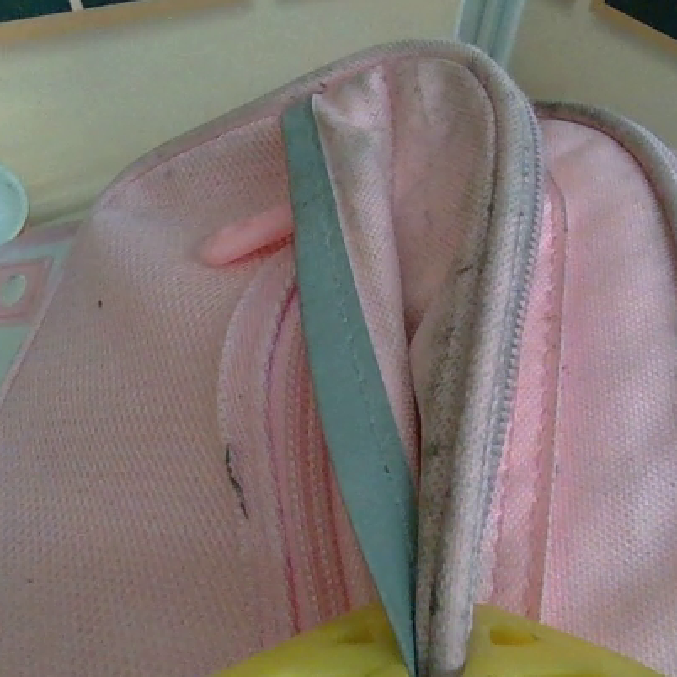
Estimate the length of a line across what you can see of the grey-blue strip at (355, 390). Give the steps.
Actual size ≈ 1.0 cm
Opposite edges: (317, 401), (383, 383)
Size in pixels = √((383 - 317)² + (401 - 383)²) = 68 px
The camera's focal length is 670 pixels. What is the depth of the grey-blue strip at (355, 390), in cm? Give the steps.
Distance = focal length · actual size / size in pixels = 670 · 1.0 / 68 = 9.9 cm
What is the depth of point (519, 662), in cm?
7.4
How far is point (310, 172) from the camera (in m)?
0.13
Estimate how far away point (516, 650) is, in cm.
7.6
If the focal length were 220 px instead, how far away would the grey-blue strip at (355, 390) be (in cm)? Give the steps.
Distance = focal length · actual size / size in pixels = 220 · 1.0 / 68 = 3.2 cm
